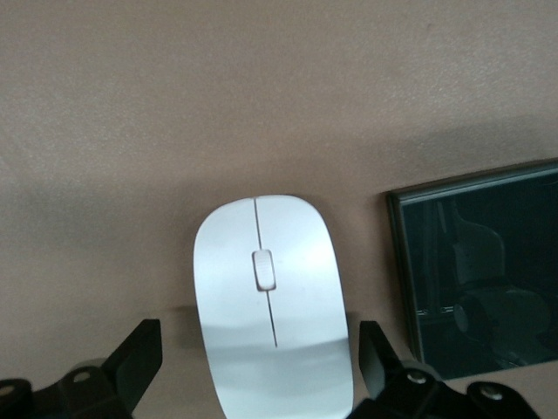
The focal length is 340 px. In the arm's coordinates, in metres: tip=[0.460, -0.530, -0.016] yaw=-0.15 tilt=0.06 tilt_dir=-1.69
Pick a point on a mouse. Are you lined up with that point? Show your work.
Mouse: at (268, 298)
Spot straight below the gripper: (260, 341)
Error right in the picture ≈ 0.006 m
Error up in the picture ≈ 0.035 m
Picture right, in the arm's axes = (cos(yaw), sin(yaw)) = (cos(-0.15), sin(-0.15)) = (0.989, -0.149)
Picture up, in the arm's axes = (-sin(yaw), cos(yaw)) = (0.149, 0.989)
Move = error right × picture right + error up × picture up = 0.006 × (0.989, -0.149) + 0.035 × (0.149, 0.989) = (0.011, 0.034) m
Goal = tip + move = (0.460, -0.530) + (0.011, 0.034) = (0.471, -0.496) m
Distance to move = √(0.011² + 0.034²) = 0.036 m
Lined up (within 0.02 m)? 0.036 ≥ 0.02, so no
